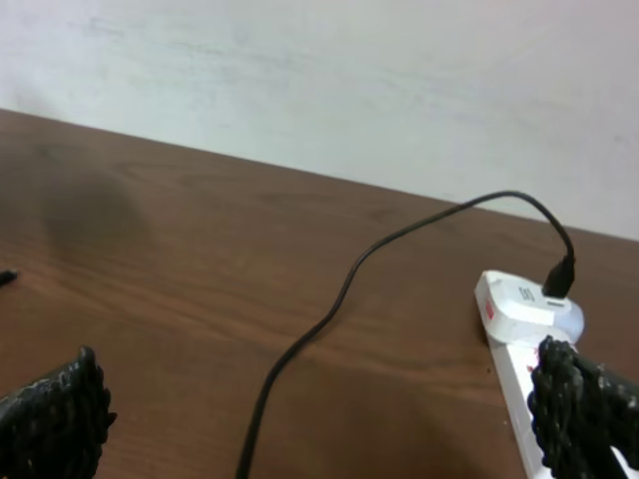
Find the depth of pixel (x=268, y=127).
Answer: The camera is 60.2 centimetres from pixel (x=268, y=127).
Find the depth of pixel (x=623, y=419).
Answer: The camera is 6.9 centimetres from pixel (x=623, y=419).
Find the depth of pixel (x=601, y=206).
Answer: The camera is 59.5 centimetres from pixel (x=601, y=206).
Find the depth of pixel (x=72, y=169).
Answer: The camera is 53.3 centimetres from pixel (x=72, y=169).
Find the depth of pixel (x=286, y=274).
Answer: The camera is 40.8 centimetres from pixel (x=286, y=274).
Find the depth of pixel (x=481, y=301).
Answer: The camera is 38.7 centimetres from pixel (x=481, y=301).
Pixel (x=176, y=351) is how far from the camera?
Answer: Close to 30.9 centimetres.
